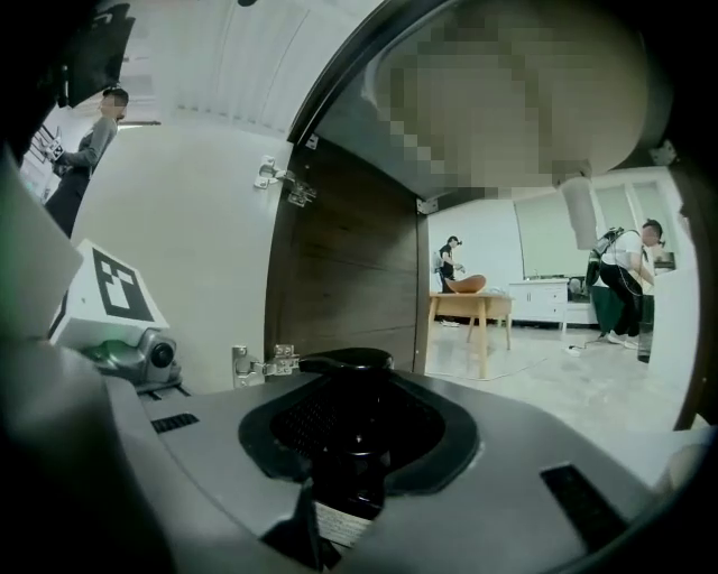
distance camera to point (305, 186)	27.1 cm
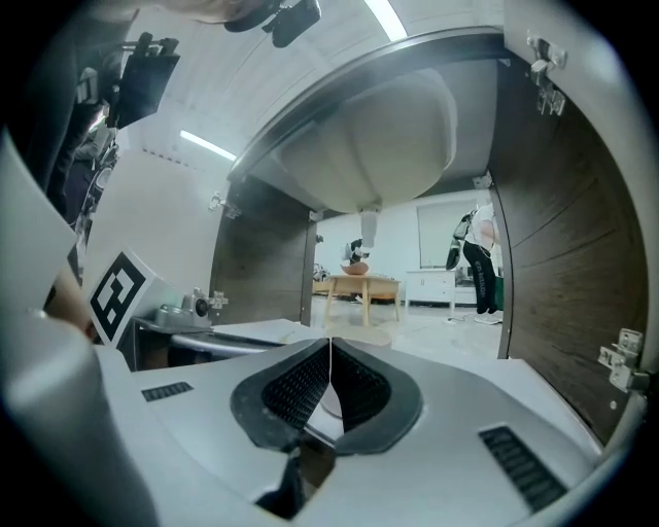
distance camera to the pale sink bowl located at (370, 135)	25.1 cm
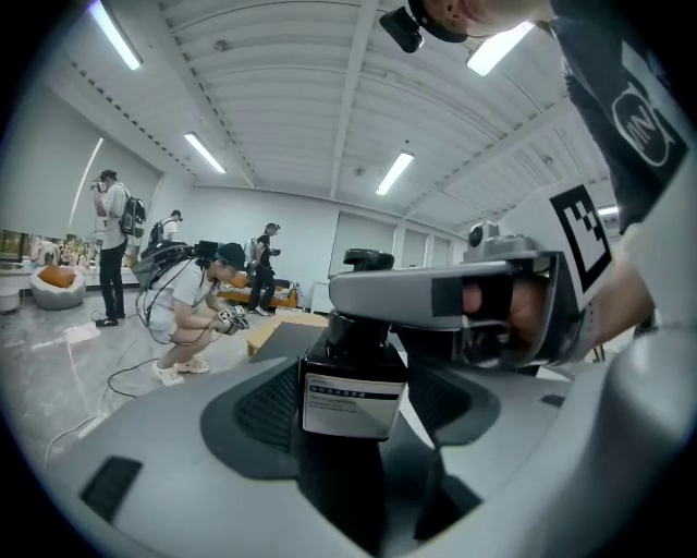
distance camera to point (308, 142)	205.9 cm
